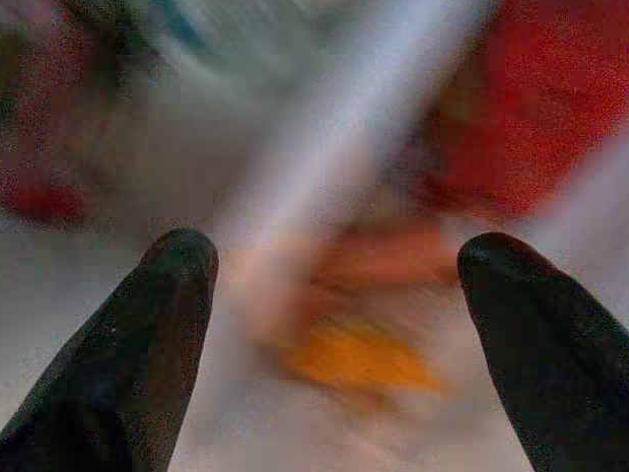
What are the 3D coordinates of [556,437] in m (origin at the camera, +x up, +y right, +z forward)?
(-0.033, 0.039, 0.067)

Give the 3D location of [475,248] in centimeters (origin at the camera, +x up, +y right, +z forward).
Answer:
(-0.3, 3.7, 9.4)

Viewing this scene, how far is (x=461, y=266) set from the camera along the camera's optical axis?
3.99 inches

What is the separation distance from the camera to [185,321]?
76mm

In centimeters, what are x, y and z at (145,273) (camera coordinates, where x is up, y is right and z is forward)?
(-0.7, -3.1, 7.5)

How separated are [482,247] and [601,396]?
0.04 m

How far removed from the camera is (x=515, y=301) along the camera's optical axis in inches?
3.04

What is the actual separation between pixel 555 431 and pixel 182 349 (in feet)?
0.21

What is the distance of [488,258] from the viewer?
3.48 inches

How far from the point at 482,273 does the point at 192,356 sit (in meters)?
0.06

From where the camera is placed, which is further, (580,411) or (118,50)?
(118,50)

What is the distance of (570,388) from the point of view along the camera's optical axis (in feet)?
0.21

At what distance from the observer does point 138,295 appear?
0.07 meters

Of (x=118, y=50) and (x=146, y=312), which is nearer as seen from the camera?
(x=146, y=312)

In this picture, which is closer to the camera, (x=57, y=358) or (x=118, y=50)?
(x=57, y=358)

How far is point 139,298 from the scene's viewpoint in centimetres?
6.8

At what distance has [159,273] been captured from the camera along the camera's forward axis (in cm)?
7.4

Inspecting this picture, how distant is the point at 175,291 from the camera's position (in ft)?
0.23

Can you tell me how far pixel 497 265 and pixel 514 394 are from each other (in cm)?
2.5

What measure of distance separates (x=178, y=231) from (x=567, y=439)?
87 mm
